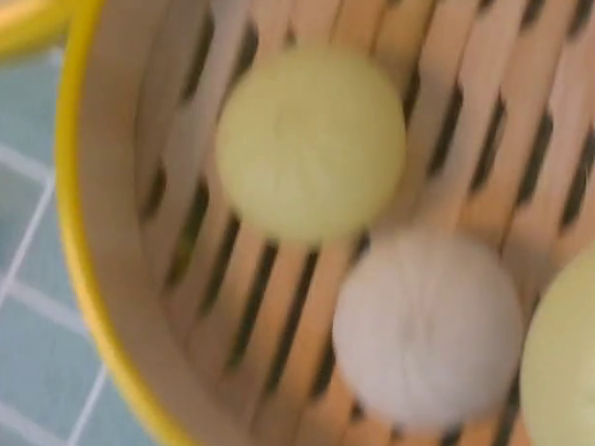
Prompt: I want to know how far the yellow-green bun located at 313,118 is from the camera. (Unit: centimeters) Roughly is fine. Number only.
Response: 24

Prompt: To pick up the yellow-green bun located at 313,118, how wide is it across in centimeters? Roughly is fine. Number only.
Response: 5

